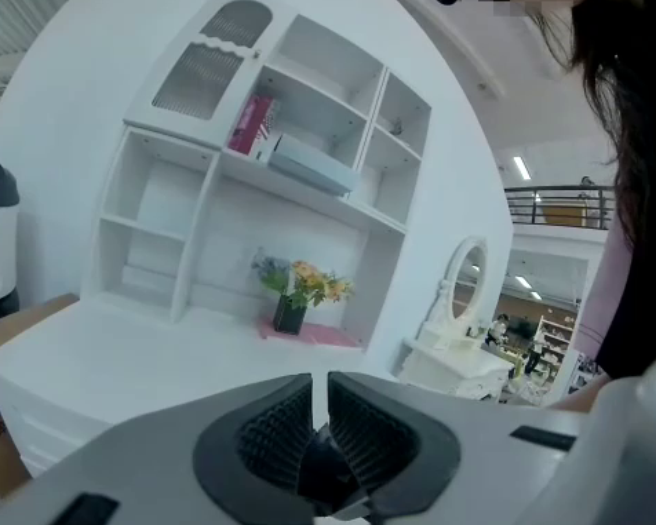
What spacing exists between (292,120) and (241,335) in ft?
2.570

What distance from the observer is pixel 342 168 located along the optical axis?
541 mm

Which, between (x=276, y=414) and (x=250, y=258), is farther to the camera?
(x=250, y=258)

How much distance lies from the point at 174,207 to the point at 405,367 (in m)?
1.384

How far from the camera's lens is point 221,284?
700 mm

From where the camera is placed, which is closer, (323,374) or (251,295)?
(323,374)

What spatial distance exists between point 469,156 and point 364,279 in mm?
1250

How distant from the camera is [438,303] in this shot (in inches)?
49.20

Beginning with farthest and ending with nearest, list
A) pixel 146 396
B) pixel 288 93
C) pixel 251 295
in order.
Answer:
pixel 251 295 → pixel 288 93 → pixel 146 396

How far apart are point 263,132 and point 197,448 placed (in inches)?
27.70

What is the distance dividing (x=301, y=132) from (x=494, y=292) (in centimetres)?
210.7

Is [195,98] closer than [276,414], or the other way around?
[276,414]

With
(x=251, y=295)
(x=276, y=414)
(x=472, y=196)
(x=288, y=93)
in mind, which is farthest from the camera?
(x=472, y=196)

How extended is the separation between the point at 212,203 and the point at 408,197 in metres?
0.708

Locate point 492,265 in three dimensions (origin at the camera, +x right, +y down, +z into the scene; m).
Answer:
(1.474, 0.006, 1.622)

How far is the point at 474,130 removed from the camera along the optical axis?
4.235ft

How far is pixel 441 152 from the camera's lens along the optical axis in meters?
1.115

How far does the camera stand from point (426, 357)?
1.039m

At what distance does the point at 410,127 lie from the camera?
842 millimetres

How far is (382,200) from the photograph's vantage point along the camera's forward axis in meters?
0.898

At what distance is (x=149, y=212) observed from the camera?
0.561 m

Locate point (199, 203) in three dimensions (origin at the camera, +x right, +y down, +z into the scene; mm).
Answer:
(-318, -152, 457)

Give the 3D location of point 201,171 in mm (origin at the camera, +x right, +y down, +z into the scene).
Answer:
(-417, -313, 603)
